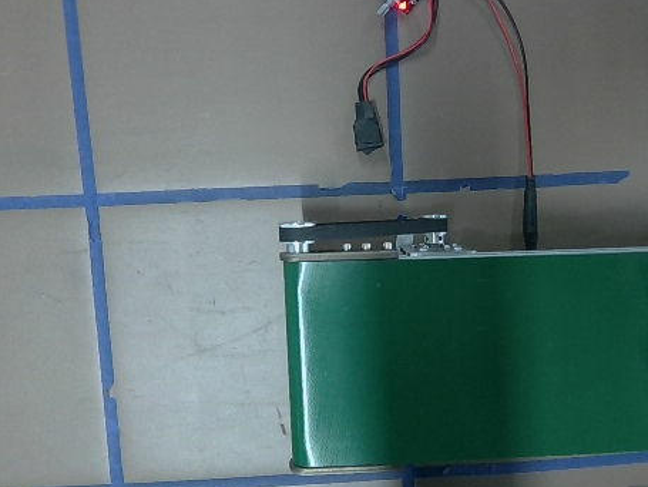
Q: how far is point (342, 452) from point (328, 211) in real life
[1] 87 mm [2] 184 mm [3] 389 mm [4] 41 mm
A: [2]
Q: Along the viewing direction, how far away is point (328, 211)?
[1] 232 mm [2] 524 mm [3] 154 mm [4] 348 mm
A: [2]
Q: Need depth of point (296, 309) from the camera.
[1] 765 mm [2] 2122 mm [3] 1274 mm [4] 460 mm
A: [4]
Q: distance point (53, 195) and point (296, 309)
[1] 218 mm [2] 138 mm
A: [1]
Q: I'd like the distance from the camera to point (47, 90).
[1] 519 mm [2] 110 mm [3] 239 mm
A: [1]
